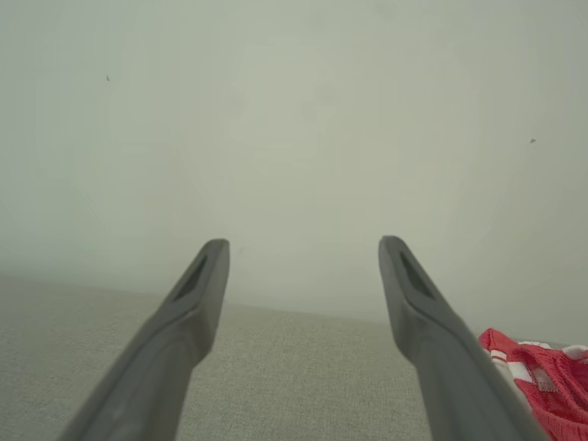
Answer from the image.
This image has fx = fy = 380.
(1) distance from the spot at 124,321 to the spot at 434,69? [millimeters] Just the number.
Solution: 466
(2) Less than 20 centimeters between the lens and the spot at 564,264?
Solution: No.
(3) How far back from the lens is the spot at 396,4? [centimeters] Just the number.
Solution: 45.2
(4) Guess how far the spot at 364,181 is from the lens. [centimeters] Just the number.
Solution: 51.4
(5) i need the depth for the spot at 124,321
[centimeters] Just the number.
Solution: 40.3
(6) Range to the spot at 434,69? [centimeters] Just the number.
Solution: 46.1
